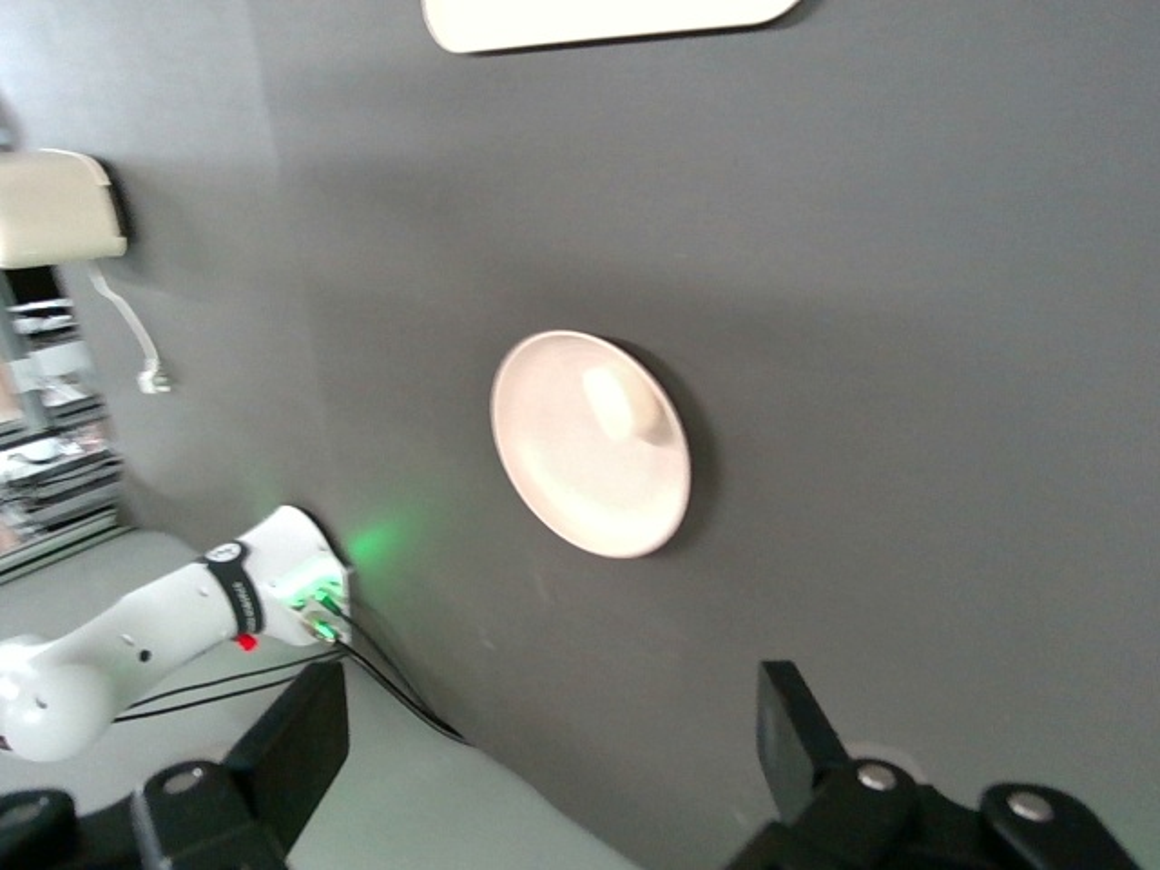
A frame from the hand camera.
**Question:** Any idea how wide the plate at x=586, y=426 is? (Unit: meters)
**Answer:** approximately 0.202 meters

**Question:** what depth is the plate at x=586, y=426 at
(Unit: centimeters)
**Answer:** approximately 59.5 centimeters

